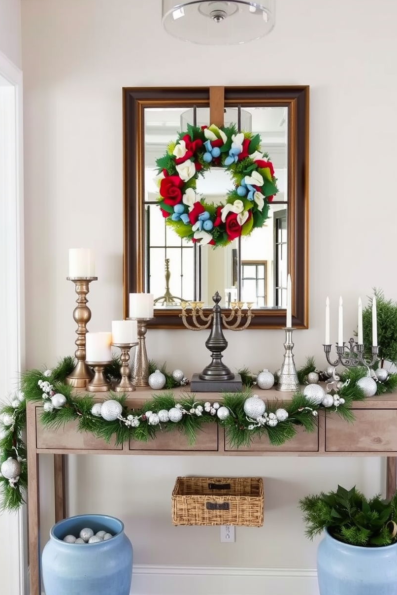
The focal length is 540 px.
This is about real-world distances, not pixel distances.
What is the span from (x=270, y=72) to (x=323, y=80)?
0.23 metres

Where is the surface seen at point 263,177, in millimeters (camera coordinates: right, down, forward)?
(252, -466, 2095)

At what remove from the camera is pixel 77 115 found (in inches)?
92.8

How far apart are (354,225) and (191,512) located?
4.46ft

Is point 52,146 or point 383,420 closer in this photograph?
point 383,420

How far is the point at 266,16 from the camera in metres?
1.44

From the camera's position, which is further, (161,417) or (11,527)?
(11,527)

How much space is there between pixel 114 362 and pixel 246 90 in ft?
4.16

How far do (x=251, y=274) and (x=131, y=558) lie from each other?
1.24 m

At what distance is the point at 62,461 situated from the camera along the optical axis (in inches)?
91.4

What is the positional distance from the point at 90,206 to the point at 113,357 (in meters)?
0.66

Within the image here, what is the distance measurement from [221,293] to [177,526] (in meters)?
1.05

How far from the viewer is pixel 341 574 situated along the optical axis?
6.28ft

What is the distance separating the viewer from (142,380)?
2.15 m

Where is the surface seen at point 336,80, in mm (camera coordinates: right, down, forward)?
(580, -914, 2280)

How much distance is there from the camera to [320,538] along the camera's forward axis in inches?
90.5

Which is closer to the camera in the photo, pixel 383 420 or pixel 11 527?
pixel 383 420

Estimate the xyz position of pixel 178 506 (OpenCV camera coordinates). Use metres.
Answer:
(-0.08, 0.82, 2.09)

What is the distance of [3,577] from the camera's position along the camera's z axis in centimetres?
225

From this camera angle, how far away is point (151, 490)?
2355mm

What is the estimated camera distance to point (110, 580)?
6.47 feet
